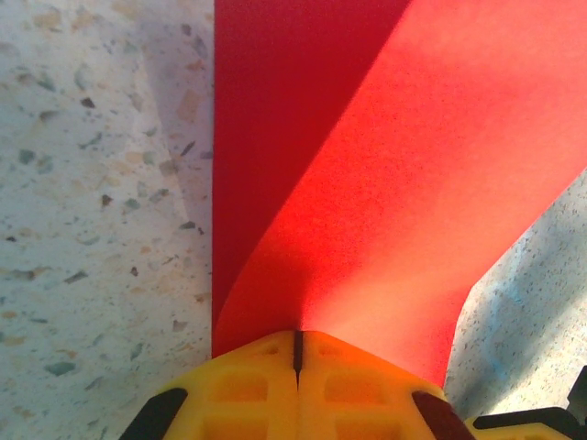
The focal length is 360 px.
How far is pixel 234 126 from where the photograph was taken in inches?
2.54

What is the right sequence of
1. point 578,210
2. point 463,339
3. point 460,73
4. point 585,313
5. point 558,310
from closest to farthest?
point 460,73
point 463,339
point 578,210
point 558,310
point 585,313

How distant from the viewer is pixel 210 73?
6.3 centimetres

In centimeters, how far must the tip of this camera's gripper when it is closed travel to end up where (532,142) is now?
8.6

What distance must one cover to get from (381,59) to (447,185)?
4.2cm

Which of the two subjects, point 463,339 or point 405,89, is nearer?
point 405,89

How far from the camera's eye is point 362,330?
0.347 ft

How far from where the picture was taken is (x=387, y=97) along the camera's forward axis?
74mm

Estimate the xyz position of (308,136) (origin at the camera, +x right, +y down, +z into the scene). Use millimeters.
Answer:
(3, -16, 69)

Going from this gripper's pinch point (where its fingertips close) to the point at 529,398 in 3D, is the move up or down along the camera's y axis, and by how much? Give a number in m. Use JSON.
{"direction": "down", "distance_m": 0.081}

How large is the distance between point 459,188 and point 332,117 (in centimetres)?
4.8

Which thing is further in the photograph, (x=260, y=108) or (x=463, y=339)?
(x=463, y=339)

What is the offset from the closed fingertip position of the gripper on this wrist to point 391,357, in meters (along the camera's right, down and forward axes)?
(0.032, 0.012, 0.027)

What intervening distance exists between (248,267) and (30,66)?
4.9cm

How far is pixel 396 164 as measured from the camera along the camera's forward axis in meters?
0.08

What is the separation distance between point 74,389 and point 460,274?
115 millimetres

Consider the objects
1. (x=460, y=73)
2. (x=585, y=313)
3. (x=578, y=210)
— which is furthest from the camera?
(x=585, y=313)

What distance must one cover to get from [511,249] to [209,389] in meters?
0.14

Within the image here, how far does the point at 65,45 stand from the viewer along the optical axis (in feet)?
0.17

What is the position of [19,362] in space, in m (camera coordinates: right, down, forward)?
(-0.046, 0.024, 0.059)

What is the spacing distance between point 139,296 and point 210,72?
0.04m

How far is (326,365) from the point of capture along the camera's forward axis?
7.0 centimetres

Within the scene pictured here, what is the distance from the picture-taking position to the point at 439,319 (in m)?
0.13

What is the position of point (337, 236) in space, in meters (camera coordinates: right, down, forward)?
(0.011, 0.004, 0.085)

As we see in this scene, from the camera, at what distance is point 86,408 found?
0.223 feet

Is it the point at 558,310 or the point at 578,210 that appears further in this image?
the point at 558,310

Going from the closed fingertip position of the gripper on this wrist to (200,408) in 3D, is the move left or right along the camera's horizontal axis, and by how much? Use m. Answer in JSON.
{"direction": "left", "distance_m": 0.016}
